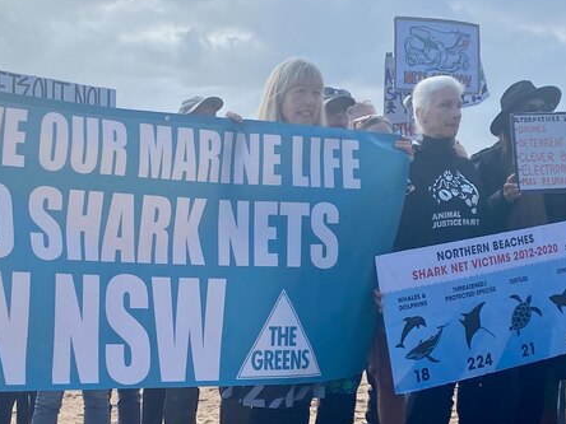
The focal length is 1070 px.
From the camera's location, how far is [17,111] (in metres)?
4.37

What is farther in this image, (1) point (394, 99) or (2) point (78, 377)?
(1) point (394, 99)

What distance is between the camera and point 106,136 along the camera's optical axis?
14.9 ft

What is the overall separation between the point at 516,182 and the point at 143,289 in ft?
6.64

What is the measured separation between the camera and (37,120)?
14.5 feet

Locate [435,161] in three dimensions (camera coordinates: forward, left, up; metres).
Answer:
(5.25, -0.74, 0.25)

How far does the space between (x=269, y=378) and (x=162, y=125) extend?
4.04 feet

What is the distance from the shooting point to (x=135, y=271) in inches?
179

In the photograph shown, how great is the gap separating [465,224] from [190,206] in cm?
137

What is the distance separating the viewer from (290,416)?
4.89 meters

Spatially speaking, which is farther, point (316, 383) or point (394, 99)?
point (394, 99)

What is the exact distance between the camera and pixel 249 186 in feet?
16.0

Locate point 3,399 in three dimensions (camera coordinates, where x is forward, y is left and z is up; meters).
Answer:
(5.43, 1.45, -0.97)

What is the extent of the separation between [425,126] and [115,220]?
165 centimetres

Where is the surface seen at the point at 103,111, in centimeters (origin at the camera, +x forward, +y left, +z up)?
(459, 77, 43)

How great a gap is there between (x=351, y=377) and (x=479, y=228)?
96cm

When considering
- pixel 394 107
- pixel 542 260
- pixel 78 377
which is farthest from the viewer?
pixel 394 107

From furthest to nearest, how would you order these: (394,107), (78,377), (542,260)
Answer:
(394,107), (542,260), (78,377)

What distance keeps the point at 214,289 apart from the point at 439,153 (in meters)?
1.36

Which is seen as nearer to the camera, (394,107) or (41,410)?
(41,410)

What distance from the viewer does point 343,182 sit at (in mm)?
5100

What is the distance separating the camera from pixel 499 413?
549 centimetres

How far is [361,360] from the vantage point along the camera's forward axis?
509cm
